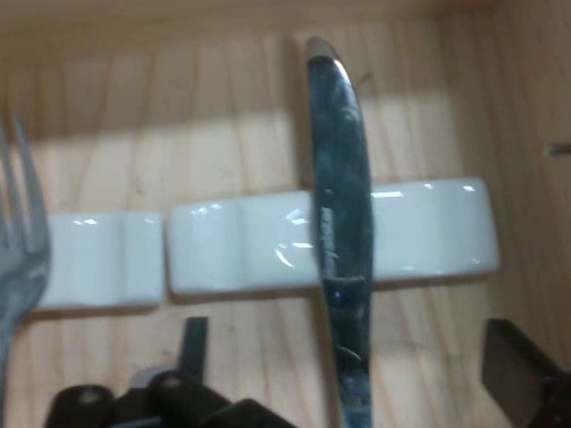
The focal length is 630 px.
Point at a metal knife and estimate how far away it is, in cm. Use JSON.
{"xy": [340, 234], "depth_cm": 20.7}
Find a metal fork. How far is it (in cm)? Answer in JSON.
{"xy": [7, 255], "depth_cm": 21.3}
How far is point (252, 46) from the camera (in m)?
0.23
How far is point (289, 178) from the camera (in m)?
0.22
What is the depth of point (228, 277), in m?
0.21
